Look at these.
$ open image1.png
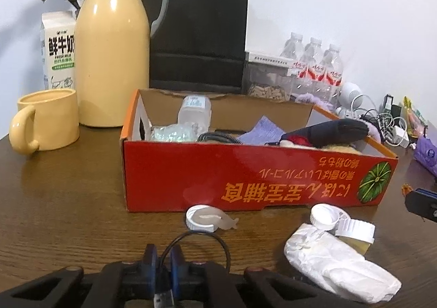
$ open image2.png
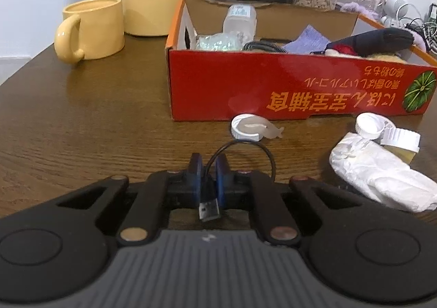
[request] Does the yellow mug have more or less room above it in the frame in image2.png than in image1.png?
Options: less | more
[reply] less
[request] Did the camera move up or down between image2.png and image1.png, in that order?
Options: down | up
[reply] up
